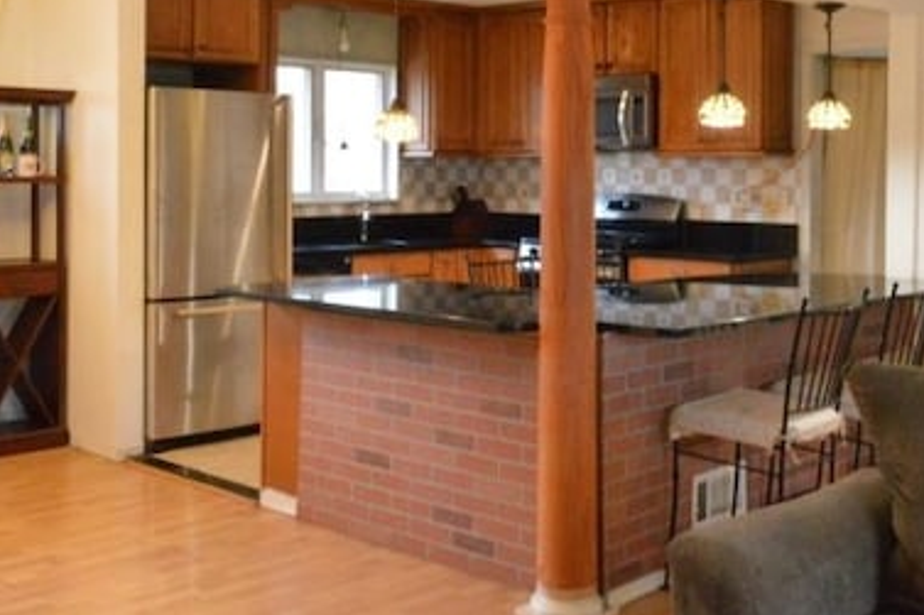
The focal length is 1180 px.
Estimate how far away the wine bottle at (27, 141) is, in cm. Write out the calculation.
Edge pixels: (33, 109), (33, 178)
True size ≈ 33.2 cm
Size in pixels = 178 - 109 = 69 px
Distance from the camera = focal length · true size / size in pixels = 1180 · 33.2 / 69 = 567.8 cm
